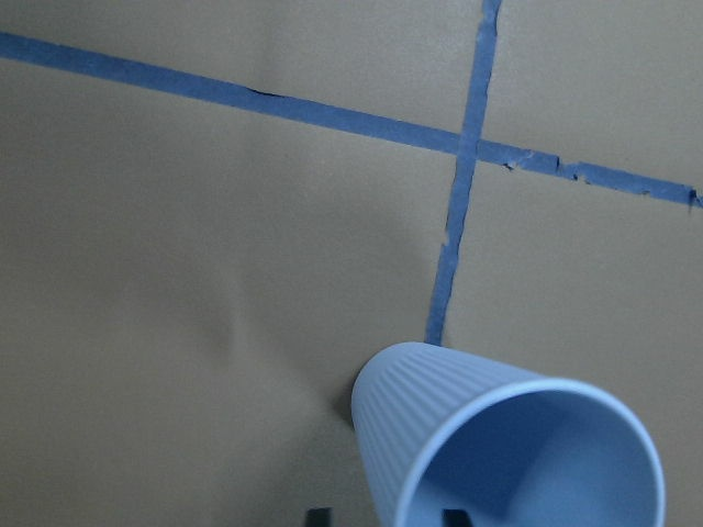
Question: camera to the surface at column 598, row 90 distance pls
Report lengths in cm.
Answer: Approximately 24.7cm

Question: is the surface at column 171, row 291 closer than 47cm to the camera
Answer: Yes

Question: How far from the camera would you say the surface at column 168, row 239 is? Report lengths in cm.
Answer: Approximately 21.5cm

